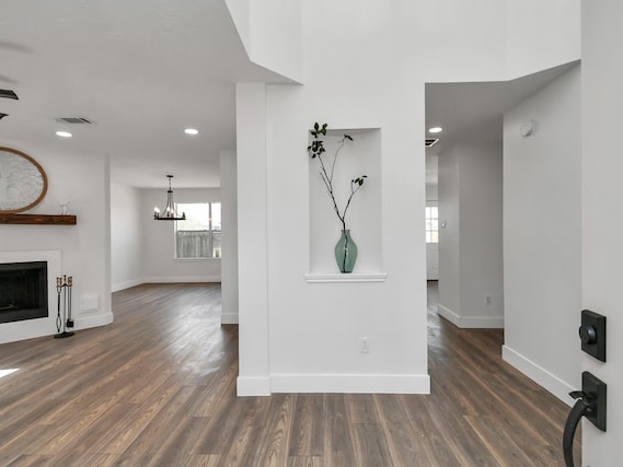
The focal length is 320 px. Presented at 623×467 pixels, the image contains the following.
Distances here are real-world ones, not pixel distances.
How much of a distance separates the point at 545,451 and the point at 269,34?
3.24m

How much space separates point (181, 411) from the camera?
229 centimetres

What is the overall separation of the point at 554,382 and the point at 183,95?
3872 millimetres

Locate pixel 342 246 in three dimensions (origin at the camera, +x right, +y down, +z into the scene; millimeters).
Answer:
(262, 112, 2661)

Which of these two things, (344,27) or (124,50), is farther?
(344,27)

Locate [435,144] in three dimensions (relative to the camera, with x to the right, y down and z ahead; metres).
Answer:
(1.68, -1.20, 4.23)

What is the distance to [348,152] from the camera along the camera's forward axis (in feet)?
8.98

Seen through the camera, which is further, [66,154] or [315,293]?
[66,154]

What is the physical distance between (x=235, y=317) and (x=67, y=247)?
98.5 inches

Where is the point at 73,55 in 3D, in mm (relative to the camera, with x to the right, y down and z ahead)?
(-1601, -1204, 2162)

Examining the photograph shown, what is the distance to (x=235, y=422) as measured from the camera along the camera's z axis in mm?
2145

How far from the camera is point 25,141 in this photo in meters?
4.12

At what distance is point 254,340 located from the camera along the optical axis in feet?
8.25

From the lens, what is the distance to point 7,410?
236cm

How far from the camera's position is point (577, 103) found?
89.3 inches

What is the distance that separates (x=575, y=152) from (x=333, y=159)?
1.81 m

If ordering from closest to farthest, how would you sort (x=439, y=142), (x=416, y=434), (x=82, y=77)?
(x=416, y=434), (x=82, y=77), (x=439, y=142)

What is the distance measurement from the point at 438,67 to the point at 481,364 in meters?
2.71

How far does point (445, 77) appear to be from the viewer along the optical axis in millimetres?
2481

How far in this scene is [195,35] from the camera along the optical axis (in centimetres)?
195

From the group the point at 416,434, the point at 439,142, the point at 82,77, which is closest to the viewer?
the point at 416,434

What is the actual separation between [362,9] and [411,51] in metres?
0.51

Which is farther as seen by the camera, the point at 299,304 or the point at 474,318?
the point at 474,318
